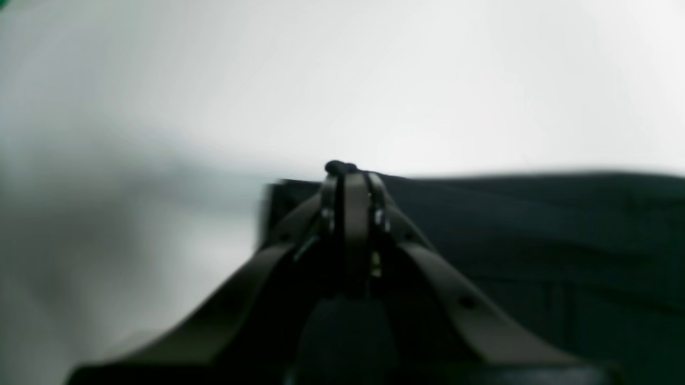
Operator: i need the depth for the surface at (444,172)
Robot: 24.4 cm
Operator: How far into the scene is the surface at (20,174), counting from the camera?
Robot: 21.9 cm
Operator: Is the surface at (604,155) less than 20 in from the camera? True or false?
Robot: true
